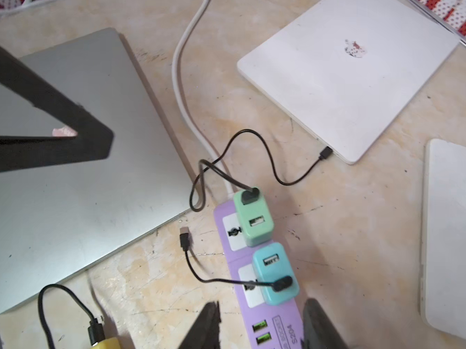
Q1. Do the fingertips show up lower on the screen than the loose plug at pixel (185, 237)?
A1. Yes.

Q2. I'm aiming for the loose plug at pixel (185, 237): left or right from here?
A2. Left.

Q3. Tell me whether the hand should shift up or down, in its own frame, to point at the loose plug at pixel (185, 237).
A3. Down.

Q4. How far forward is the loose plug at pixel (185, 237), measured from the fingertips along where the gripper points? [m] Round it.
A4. 0.14 m.

